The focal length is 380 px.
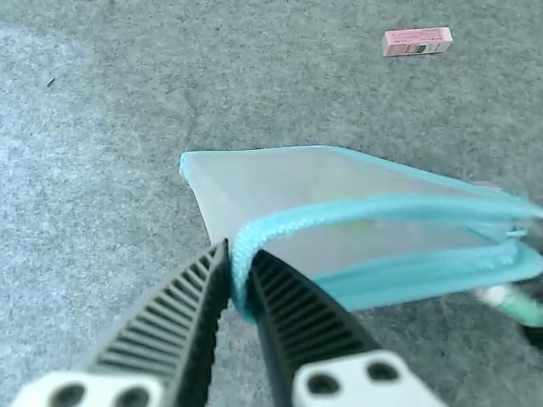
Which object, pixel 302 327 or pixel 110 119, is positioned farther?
pixel 110 119

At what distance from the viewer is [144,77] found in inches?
13.03

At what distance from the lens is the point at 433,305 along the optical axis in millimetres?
279

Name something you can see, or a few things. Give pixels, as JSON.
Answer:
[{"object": "see-through pouch", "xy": [339, 199]}]

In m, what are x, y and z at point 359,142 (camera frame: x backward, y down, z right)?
(-0.316, -0.053, 0.073)

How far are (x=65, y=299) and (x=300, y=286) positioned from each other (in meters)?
0.24

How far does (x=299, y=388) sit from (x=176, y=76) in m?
0.31

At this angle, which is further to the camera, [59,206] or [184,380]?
[59,206]

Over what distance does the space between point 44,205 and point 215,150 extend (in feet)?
0.46

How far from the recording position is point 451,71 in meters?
0.34

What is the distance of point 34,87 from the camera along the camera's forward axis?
0.33 meters

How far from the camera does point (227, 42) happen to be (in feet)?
1.12

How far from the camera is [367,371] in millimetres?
77

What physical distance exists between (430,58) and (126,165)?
0.905 ft

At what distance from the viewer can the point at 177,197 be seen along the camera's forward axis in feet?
0.99

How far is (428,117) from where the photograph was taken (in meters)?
0.32

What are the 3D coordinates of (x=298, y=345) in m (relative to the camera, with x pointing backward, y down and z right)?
(-0.087, 0.032, 0.006)

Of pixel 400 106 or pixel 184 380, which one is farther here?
pixel 400 106
